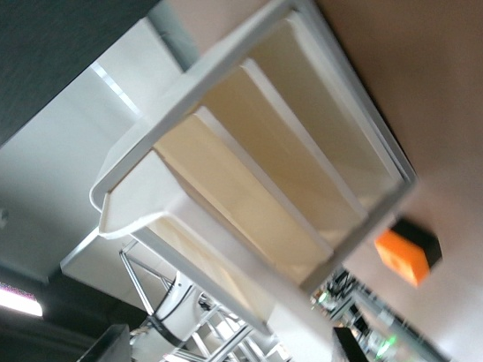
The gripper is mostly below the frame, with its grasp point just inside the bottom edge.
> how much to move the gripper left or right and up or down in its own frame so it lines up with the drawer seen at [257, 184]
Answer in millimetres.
Right: 16 millimetres; up: 77 millimetres.
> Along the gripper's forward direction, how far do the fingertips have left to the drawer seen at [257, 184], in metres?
Approximately 0.230 metres.
